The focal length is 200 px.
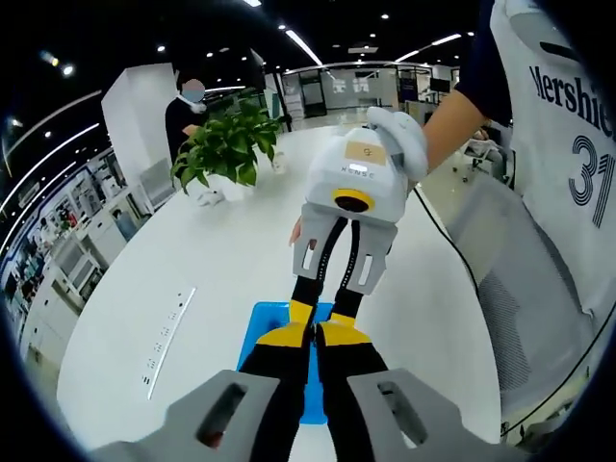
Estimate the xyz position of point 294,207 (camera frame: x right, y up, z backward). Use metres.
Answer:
(-0.052, 0.073, -0.591)

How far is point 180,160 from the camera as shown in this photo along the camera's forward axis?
0.561 meters

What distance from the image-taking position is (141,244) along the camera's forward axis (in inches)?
23.94

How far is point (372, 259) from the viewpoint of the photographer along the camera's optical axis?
162mm

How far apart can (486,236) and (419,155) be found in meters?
0.357

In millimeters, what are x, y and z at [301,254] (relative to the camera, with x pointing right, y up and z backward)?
(-9, -19, -173)

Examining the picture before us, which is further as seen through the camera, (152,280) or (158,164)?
(158,164)

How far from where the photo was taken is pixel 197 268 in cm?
45.0

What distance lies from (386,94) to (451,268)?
6744mm

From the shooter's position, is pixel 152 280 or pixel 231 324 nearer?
pixel 231 324

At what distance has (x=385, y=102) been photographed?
17.053 ft

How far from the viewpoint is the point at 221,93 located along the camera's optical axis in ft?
14.394

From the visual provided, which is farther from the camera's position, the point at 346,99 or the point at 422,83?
the point at 346,99

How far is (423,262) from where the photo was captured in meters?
0.352

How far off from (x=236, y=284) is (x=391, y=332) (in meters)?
0.309

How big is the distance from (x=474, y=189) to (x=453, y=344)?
32.2 cm

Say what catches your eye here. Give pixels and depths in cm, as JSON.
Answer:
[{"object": "potted plant", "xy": [230, 145], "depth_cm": 50.8}]

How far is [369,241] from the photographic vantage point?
164 mm
